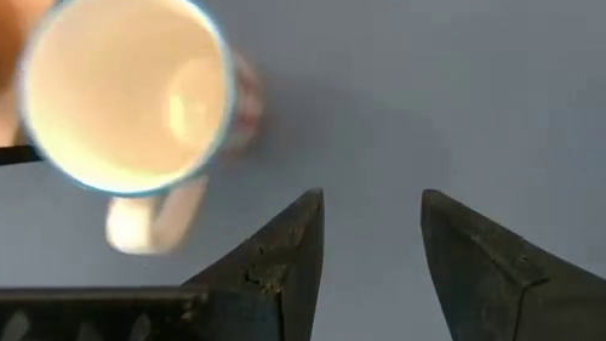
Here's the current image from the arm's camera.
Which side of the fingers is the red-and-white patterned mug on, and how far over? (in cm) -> Roughly 10.8 cm to the left for the red-and-white patterned mug.
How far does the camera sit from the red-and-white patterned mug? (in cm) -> That's 16.3 cm.
